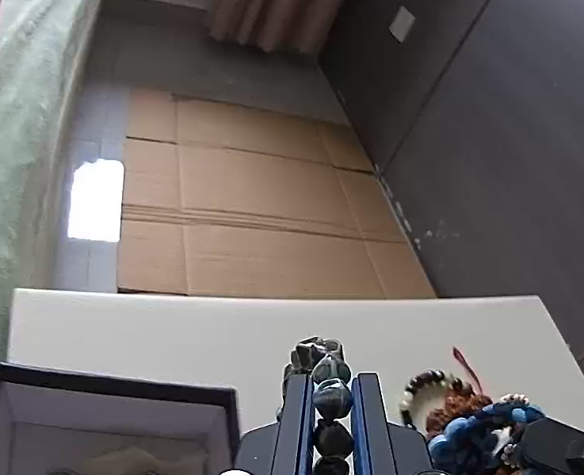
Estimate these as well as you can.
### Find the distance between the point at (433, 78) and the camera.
about 1.12 m

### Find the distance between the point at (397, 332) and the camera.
about 0.33 m

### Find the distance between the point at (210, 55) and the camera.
about 1.48 m

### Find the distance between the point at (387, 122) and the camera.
about 1.28 m

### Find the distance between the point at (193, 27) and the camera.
about 1.55 m

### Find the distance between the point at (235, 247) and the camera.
about 0.95 m

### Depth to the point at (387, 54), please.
about 1.31 m

